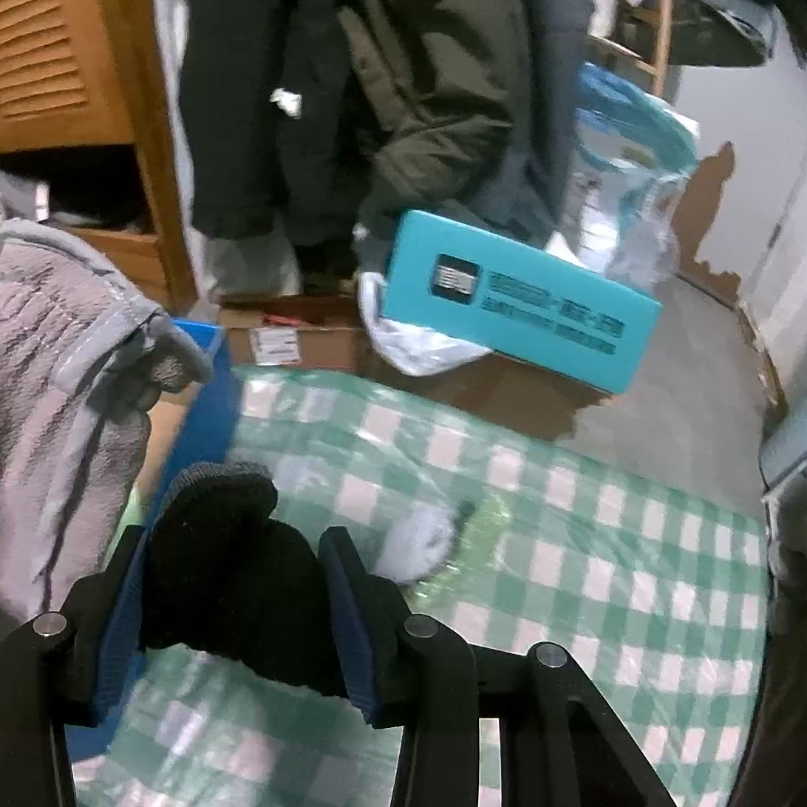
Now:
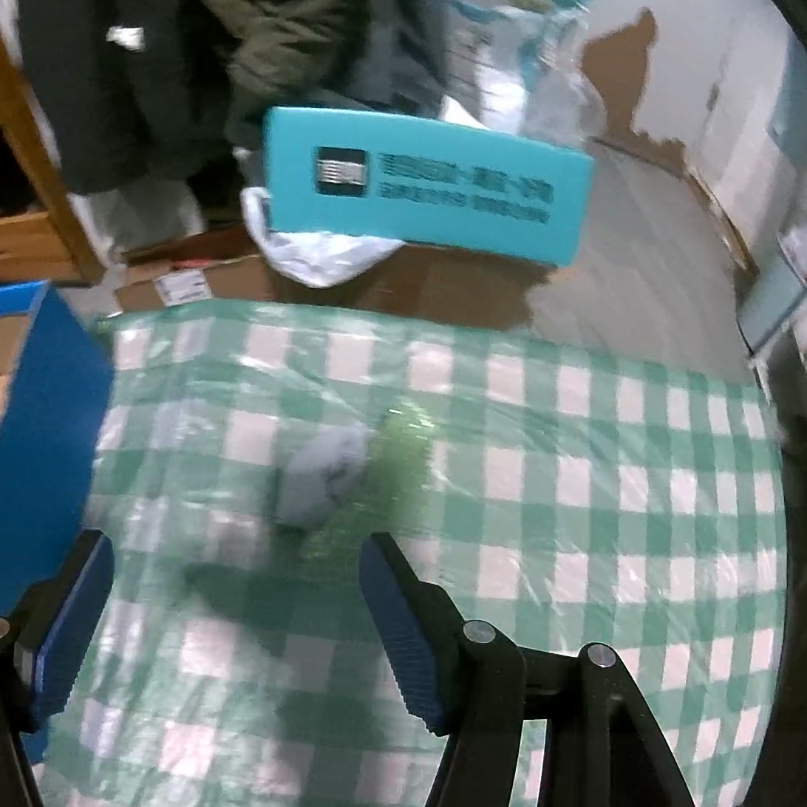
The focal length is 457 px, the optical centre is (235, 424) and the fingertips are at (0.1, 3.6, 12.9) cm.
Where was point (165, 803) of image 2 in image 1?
[224, 803]
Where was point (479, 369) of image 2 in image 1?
[542, 476]
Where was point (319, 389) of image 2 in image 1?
[416, 469]
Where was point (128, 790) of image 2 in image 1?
[192, 788]
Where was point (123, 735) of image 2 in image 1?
[203, 738]
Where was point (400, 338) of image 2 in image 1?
[485, 439]
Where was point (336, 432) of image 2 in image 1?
[428, 509]
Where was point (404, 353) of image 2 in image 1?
[487, 452]
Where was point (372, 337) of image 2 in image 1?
[464, 434]
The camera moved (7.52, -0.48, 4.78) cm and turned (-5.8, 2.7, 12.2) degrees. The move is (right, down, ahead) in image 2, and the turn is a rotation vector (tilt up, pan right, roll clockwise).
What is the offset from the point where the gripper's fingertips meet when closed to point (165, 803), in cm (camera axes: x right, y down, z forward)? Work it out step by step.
In image 1: (224, 803)
Lens distortion: too large to triangulate
Depth by eye ≈ 20.4 cm
Right of the camera ≈ -4.2 cm
Down from the camera ≈ 23.1 cm
From the fingertips = (right, down, depth) - fingertips = (-4.2, 23.1, 20.4) - (0.1, 3.6, 12.9) = (-4.3, 19.5, 7.5) cm
Between the fingers? no
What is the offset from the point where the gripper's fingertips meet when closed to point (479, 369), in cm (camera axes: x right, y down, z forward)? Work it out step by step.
In image 1: (542, 476)
Lens distortion: too large to triangulate
Depth by eye ≈ 29.3 cm
Right of the camera ≈ 17.6 cm
Down from the camera ≈ -4.0 cm
From the fingertips = (right, down, depth) - fingertips = (17.6, -4.0, 29.3) - (0.1, 3.6, 12.9) = (17.5, -7.6, 16.4) cm
Between the fingers? no
